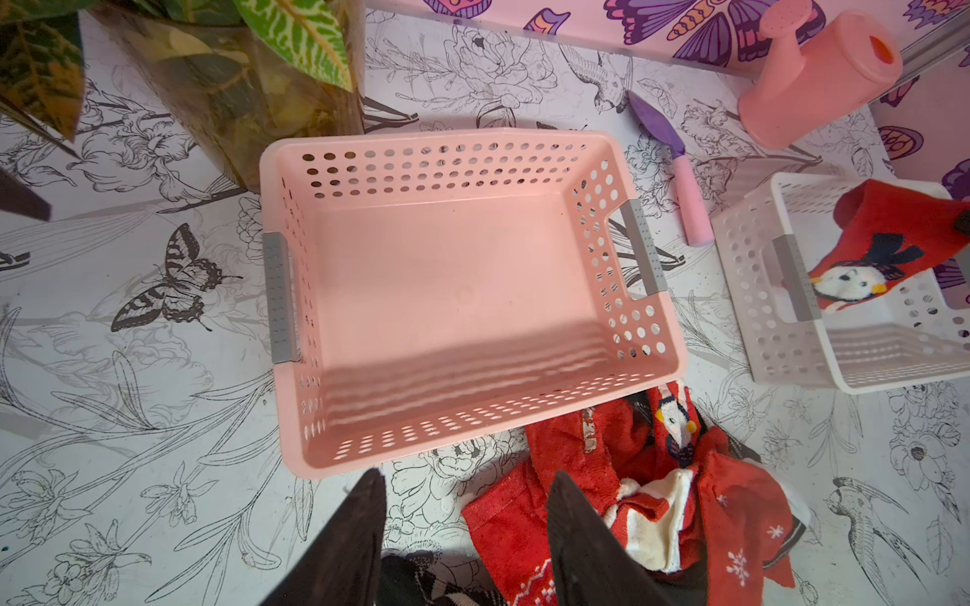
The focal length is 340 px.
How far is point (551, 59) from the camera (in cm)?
43.2
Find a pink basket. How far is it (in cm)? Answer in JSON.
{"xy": [446, 288], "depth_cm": 31.9}
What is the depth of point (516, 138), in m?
0.288
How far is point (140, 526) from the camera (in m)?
0.233
